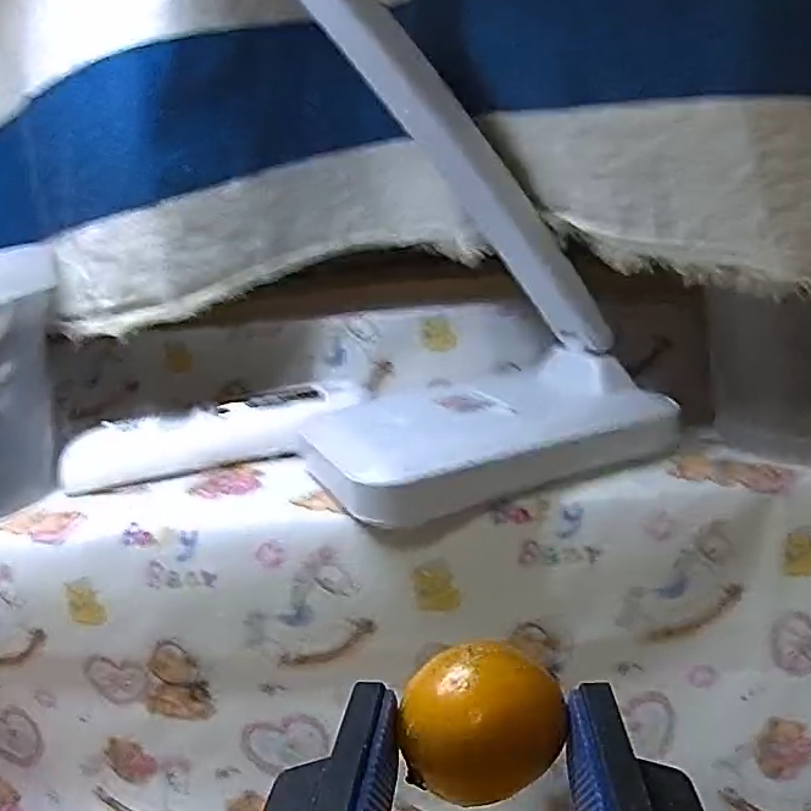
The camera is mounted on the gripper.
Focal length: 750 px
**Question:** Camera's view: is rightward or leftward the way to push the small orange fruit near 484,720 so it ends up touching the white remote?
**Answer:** Leftward

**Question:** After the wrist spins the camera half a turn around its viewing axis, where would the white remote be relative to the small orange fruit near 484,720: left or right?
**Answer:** Right

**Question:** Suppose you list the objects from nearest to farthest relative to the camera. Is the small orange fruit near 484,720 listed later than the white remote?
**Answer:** No

